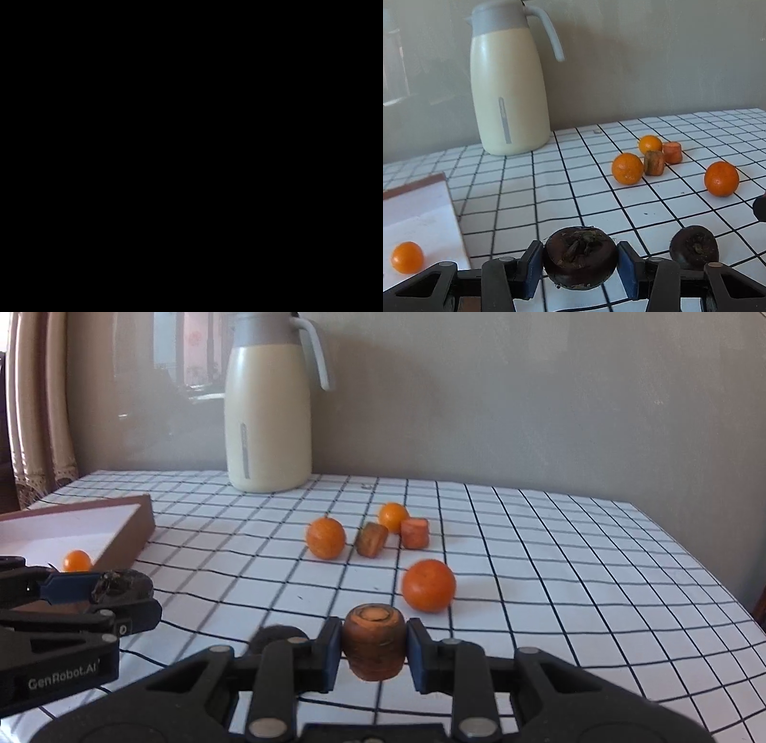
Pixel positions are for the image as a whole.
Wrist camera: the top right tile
If you measured from the camera, would the checked tablecloth at pixel (522, 192) or the dark brown fruit at pixel (580, 257) be closer?
(A) the dark brown fruit
(B) the checked tablecloth
=> A
If you measured from the camera, would pixel (641, 270) or pixel (663, 43) be closer?
(A) pixel (641, 270)
(B) pixel (663, 43)
=> A
If you measured from the camera, would pixel (559, 303) or pixel (755, 162) be closer?
(A) pixel (755, 162)
(B) pixel (559, 303)
=> B
If you measured from the camera, would pixel (714, 130) or pixel (453, 291) be closer?
(A) pixel (714, 130)
(B) pixel (453, 291)
=> B
Give the depth of pixel (481, 29) relative to the camera.
(A) 11.7 centimeters
(B) 27.1 centimeters
(C) 41.3 centimeters
(D) 17.8 centimeters
=> C
